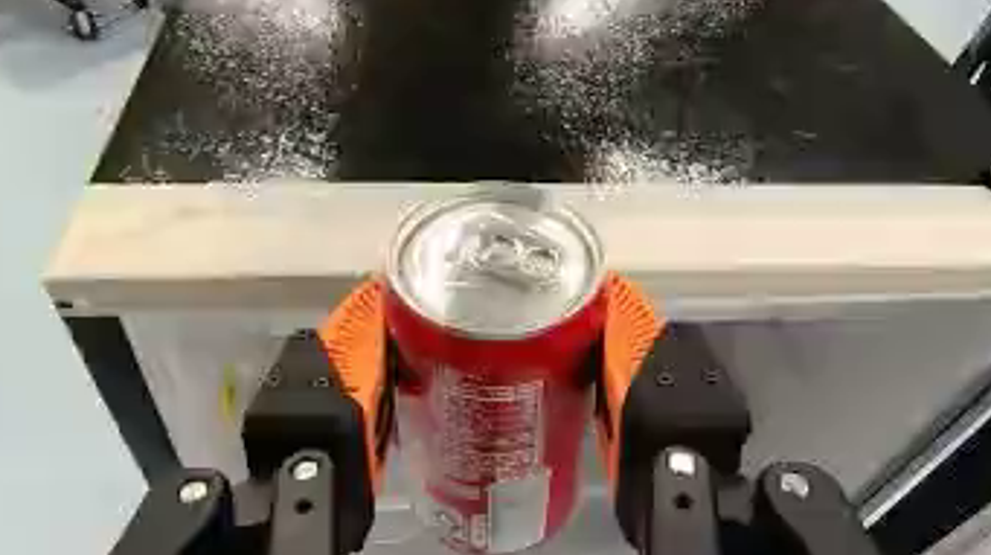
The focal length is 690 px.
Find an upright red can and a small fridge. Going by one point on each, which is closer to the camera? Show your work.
Upright red can: pixel (486, 434), depth ≈ 17.0 cm
Small fridge: pixel (541, 56), depth ≈ 38.4 cm
Comparison: 17.0 < 38.4
Closer to the camera: upright red can
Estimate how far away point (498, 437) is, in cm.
17.0
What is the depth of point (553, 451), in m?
0.181
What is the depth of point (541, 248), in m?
0.170
